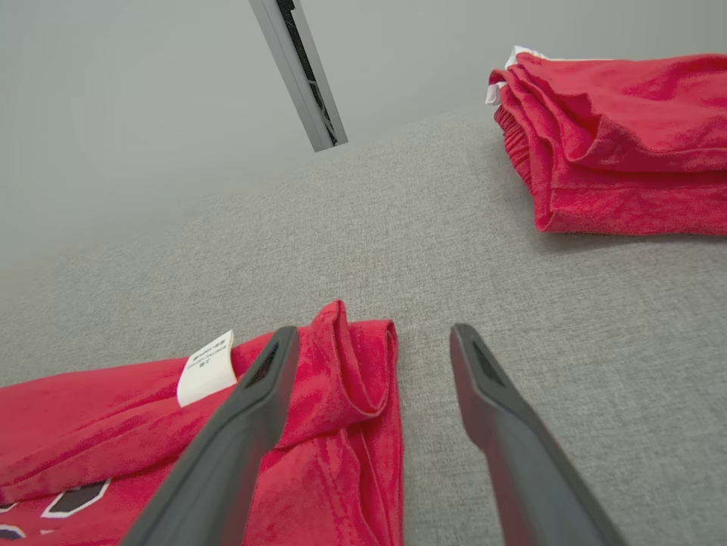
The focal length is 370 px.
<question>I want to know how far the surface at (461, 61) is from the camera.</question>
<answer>61.1cm</answer>
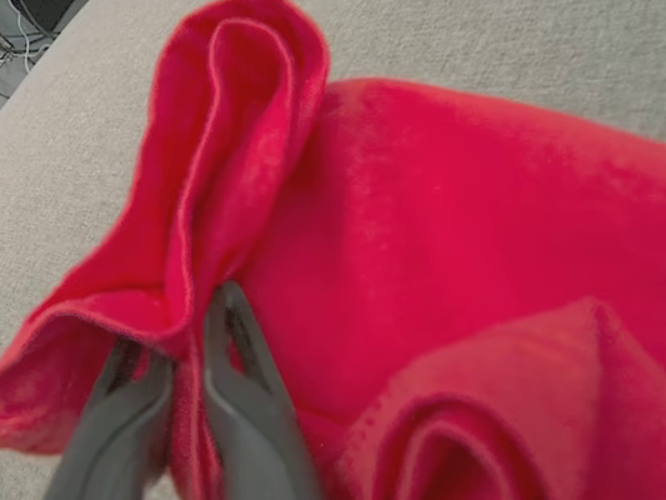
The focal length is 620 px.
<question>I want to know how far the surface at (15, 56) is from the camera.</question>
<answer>151.3cm</answer>
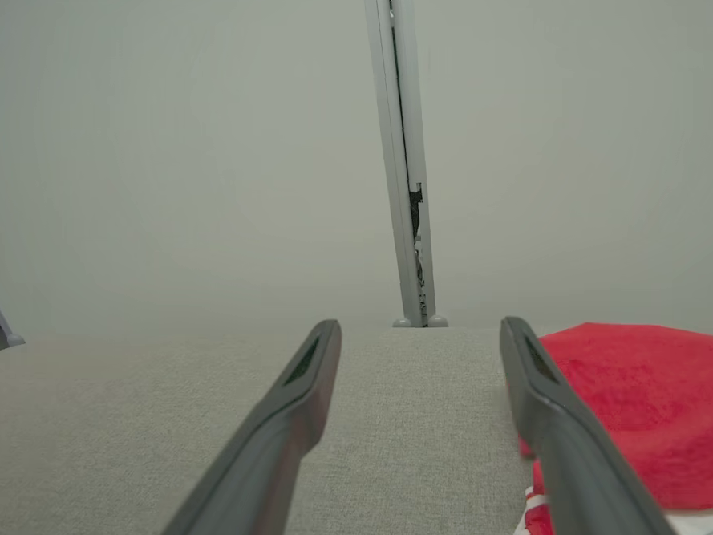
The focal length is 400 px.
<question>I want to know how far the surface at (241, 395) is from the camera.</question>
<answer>37.8cm</answer>
